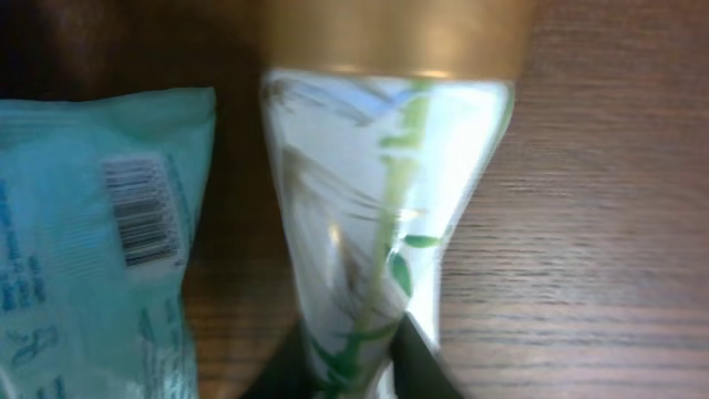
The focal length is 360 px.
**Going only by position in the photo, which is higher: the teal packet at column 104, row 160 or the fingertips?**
The teal packet at column 104, row 160

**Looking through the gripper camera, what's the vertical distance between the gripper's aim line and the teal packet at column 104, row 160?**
Up 1.9 inches

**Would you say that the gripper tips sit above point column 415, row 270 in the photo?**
No

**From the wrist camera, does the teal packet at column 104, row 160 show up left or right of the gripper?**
Left

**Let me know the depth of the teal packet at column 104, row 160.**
Around 3.0 inches

